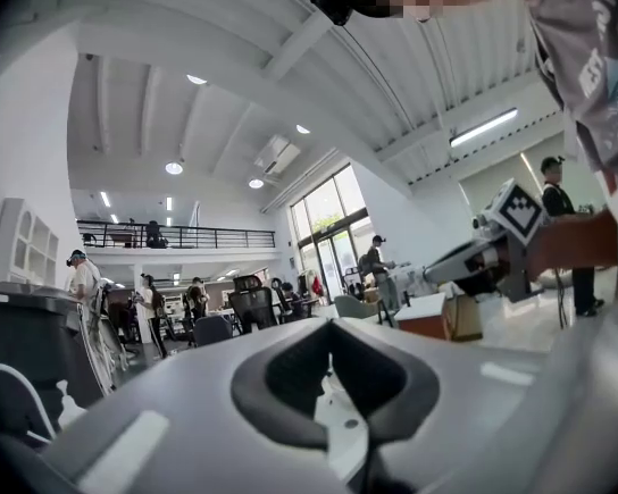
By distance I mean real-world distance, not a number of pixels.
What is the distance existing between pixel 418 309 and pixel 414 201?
126.71 inches

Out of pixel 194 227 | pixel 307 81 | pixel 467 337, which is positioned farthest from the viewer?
pixel 194 227

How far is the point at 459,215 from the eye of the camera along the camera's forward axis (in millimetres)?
2951

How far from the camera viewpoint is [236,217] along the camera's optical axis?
6832mm

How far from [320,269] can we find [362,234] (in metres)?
2.107

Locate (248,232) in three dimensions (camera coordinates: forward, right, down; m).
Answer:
(6.900, -2.499, -0.586)

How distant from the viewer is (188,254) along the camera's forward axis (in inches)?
199.67

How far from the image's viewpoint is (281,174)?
6.489 meters

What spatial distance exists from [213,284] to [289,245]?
14.057 feet

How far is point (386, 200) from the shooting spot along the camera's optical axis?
414.2cm

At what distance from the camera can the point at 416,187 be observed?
357.2 cm

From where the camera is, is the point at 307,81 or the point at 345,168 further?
the point at 345,168

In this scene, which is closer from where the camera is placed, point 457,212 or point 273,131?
point 457,212

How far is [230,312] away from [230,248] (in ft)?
9.372

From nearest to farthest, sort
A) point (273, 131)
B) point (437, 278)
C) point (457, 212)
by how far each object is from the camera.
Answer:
1. point (437, 278)
2. point (457, 212)
3. point (273, 131)

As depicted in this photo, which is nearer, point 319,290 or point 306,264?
point 319,290

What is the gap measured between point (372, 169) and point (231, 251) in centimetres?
539.8

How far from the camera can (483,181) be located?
2530 millimetres

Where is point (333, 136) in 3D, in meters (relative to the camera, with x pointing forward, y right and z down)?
(1.650, 0.249, -1.210)

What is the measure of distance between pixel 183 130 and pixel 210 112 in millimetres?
1224

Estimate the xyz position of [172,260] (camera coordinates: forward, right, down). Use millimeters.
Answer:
(4739, -4312, 480)

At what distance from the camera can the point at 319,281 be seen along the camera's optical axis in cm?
620.6

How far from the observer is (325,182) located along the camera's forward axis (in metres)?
5.928
